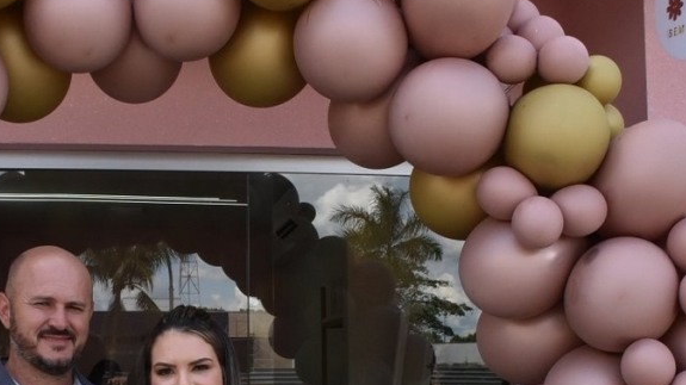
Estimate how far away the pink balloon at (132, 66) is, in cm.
168.8
